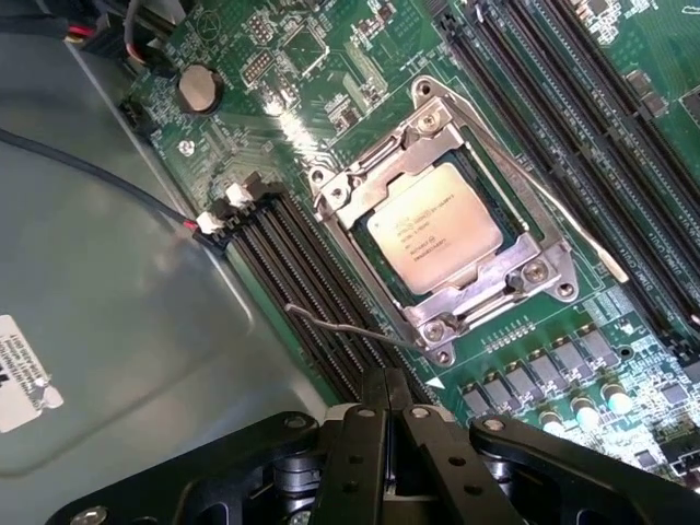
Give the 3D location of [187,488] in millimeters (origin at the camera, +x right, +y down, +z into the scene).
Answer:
(-30, 41, 79)

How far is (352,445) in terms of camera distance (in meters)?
0.094

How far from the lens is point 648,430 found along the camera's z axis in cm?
16.3

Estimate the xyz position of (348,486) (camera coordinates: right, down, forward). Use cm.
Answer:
(0.0, 4.0, 7.9)

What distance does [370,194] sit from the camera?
17.4 centimetres

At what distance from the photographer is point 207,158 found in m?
0.204

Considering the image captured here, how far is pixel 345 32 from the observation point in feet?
0.564

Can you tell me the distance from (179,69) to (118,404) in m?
0.151

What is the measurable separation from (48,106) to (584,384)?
0.243 metres

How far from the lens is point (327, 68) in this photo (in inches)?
6.97

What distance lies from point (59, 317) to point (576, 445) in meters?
0.146

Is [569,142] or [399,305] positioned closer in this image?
[569,142]

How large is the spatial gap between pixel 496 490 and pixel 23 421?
4.51 inches

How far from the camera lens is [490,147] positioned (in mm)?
159

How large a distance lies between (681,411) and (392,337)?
112mm

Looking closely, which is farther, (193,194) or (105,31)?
(193,194)

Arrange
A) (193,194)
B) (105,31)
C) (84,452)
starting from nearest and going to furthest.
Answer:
(84,452) < (105,31) < (193,194)

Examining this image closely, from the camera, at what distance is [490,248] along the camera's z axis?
16.3cm

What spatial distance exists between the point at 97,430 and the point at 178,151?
0.135 metres

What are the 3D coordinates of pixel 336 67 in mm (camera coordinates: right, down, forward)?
(-5, -82, 176)

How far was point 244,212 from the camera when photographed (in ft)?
0.614

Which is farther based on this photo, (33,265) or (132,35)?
(132,35)

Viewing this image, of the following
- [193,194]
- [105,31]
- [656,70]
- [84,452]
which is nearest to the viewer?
[84,452]
